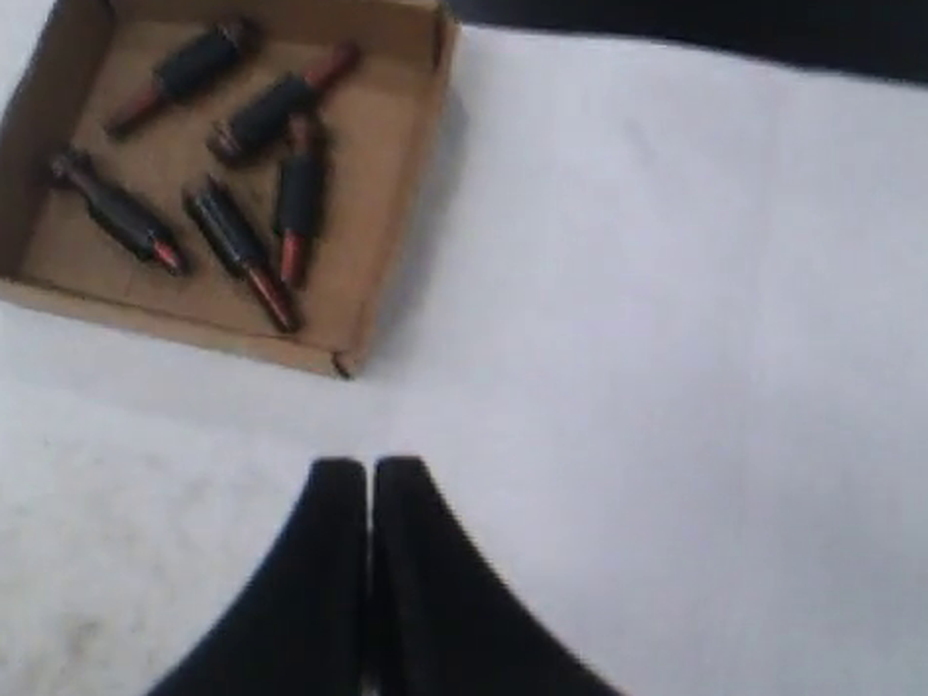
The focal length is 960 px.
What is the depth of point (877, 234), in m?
0.374
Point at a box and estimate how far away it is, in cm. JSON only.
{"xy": [142, 315], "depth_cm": 34.9}
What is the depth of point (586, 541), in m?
0.346
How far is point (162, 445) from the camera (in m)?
0.373
